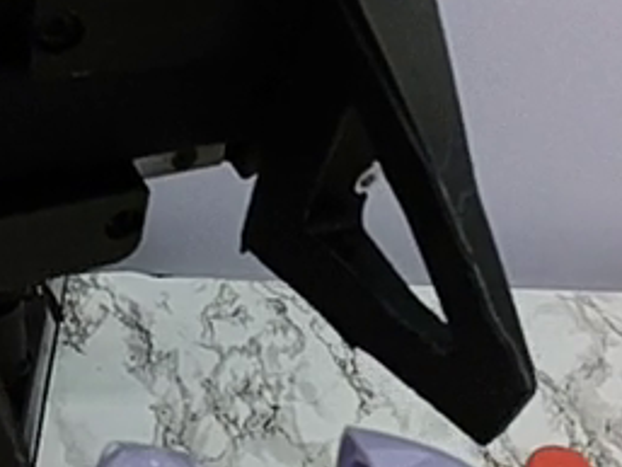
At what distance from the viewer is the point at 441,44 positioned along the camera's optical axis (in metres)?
0.14

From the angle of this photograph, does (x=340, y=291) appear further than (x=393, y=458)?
Yes

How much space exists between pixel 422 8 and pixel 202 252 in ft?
2.18

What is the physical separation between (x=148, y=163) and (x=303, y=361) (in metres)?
0.49

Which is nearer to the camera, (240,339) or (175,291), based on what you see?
(240,339)

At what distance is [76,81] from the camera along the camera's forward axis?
13.9cm

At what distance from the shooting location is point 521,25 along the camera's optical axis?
2.446 feet

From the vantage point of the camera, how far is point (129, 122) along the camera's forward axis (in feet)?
0.50

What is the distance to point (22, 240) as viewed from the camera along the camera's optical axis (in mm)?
144

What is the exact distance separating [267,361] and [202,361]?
0.05 meters

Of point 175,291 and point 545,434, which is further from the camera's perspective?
point 175,291

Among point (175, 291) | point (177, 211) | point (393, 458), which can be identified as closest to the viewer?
point (393, 458)

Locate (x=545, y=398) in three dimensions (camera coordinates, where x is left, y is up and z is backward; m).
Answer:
(-0.187, -0.127, -0.633)

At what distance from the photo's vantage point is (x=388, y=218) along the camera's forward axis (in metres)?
0.81

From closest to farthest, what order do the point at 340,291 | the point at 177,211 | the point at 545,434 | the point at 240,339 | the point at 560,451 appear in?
the point at 340,291, the point at 560,451, the point at 545,434, the point at 240,339, the point at 177,211

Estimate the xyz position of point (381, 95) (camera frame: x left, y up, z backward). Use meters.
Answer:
(-0.011, 0.022, -0.130)

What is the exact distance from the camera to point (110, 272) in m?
0.72

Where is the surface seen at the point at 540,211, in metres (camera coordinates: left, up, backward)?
(-0.237, 0.024, -0.841)

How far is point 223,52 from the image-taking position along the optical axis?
0.14 m

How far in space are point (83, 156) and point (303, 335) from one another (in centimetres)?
53.3

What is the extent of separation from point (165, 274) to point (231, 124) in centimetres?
64.1

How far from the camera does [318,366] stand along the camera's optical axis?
0.64m

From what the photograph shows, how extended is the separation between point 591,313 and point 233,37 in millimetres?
693
